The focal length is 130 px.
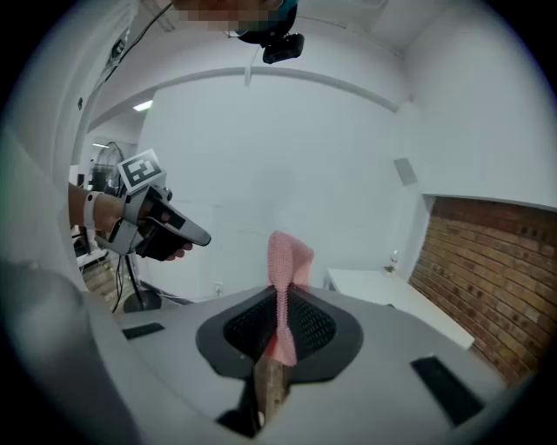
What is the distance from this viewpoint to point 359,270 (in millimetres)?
930

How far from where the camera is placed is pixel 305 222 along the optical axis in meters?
0.91

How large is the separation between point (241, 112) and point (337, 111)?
75.0 centimetres

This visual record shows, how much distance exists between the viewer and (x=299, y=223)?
2.961 feet

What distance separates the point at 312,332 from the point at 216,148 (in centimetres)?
105.0

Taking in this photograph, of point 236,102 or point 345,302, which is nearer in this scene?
point 345,302

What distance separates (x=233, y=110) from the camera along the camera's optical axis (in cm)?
77.6

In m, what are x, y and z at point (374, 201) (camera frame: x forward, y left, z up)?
(0.928, -0.760, 0.164)

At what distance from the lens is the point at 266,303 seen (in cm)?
8.5

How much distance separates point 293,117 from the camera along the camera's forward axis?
32.19 inches

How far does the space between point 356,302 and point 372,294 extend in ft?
2.71

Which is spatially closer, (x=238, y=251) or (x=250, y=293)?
(x=250, y=293)

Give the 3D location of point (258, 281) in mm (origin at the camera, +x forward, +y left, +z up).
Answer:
(924, 168, -446)

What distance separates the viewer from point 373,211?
3.073 feet

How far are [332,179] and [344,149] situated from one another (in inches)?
10.80

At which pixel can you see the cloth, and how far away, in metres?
(285, 261), 0.102 metres

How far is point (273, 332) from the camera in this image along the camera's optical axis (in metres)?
0.10

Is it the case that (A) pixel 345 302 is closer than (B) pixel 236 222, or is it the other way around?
(A) pixel 345 302
